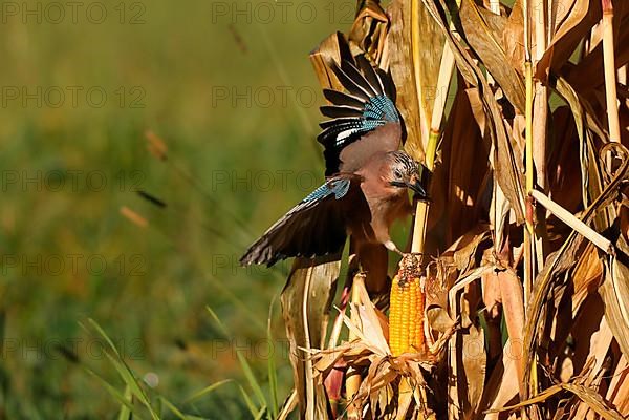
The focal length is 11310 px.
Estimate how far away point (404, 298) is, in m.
15.088
